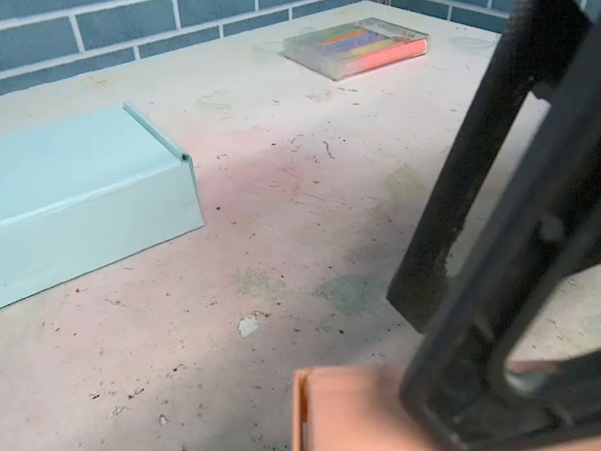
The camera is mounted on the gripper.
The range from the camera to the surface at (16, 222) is 9.1in.
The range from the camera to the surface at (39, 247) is 9.5in.
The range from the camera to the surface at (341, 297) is 9.5in.
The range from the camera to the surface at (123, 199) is 10.2in.
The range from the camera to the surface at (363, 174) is 13.5in.
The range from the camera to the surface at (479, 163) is 4.3in.
